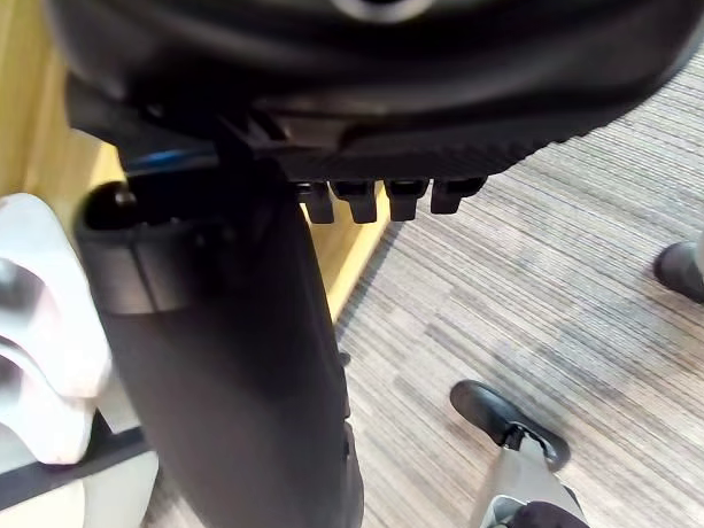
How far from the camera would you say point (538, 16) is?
roughly 3.8 cm
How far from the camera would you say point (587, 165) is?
roughly 46.3 cm
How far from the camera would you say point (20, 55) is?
roughly 29.9 cm
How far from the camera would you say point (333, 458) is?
roughly 6.4 cm
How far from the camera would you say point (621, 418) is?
roughly 44.2 cm
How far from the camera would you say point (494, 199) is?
roughly 52.7 cm
